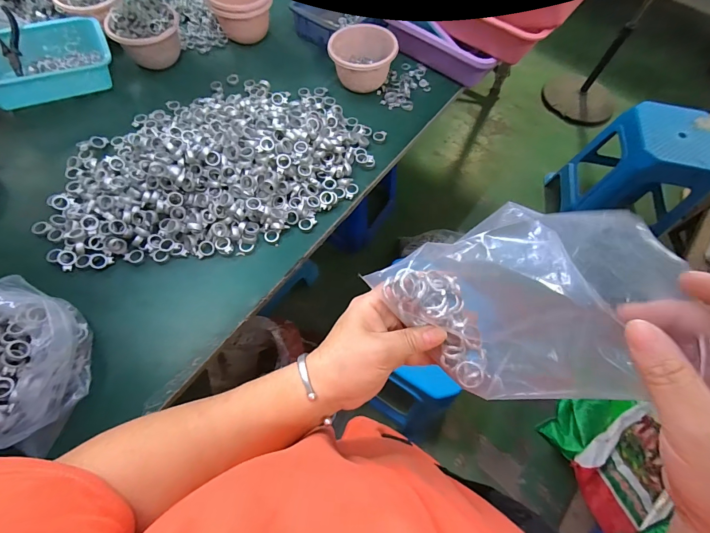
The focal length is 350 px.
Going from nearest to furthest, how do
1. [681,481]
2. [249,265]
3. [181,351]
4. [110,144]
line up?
1. [681,481]
2. [181,351]
3. [249,265]
4. [110,144]

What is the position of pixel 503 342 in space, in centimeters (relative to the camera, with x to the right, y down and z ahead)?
(11.1, 5.7, 26.4)

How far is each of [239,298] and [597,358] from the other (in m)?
0.520

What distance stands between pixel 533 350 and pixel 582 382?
0.032 m

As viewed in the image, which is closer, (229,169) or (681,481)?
(681,481)

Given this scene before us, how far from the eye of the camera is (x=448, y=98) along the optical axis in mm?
831

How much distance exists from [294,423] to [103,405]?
42.5cm

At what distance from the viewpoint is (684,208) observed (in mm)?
1292

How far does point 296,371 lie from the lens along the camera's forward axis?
264 millimetres

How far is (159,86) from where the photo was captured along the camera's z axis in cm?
81.6

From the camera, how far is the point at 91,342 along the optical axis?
548mm

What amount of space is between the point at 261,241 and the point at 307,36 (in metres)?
0.589

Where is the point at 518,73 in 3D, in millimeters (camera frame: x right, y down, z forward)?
(900, -1061, 1936)

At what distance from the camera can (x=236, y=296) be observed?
604 mm

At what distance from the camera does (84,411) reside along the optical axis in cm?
50.7

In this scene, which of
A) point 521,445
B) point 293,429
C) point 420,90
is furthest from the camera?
point 521,445

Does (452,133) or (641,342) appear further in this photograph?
(452,133)

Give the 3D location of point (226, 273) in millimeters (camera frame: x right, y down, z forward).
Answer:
(-226, 12, 619)

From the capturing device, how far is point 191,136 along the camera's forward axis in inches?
25.15

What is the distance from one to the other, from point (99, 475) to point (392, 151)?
2.266 ft

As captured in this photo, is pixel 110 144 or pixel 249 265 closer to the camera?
pixel 249 265

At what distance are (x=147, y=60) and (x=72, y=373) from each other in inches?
25.74

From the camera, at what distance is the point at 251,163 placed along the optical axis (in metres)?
0.620
